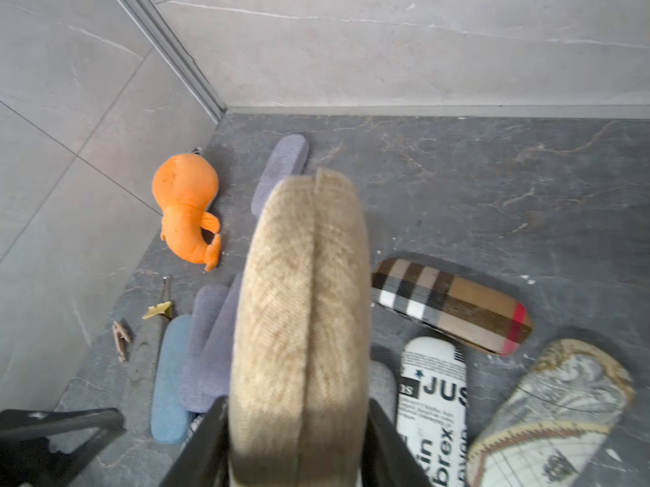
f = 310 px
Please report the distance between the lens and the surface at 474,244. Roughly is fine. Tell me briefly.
Estimated at 0.39 meters.
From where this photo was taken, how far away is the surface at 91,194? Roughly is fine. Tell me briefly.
The depth is 0.57 meters.
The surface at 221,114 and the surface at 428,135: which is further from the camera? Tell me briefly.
The surface at 221,114 is further.
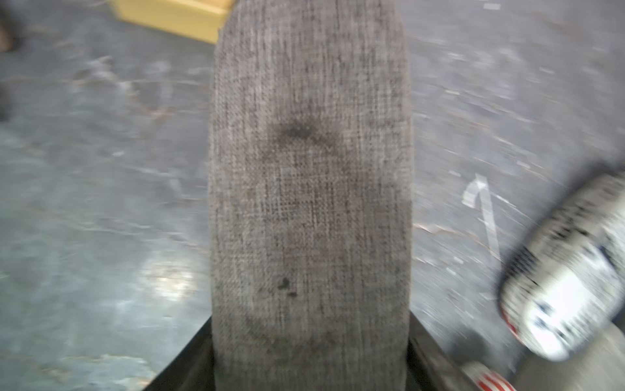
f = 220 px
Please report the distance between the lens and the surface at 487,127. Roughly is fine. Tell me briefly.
Estimated at 0.17 meters.
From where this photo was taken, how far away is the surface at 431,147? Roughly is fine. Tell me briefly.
The depth is 0.16 meters.
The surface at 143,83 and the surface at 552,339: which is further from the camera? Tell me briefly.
The surface at 552,339 is further.
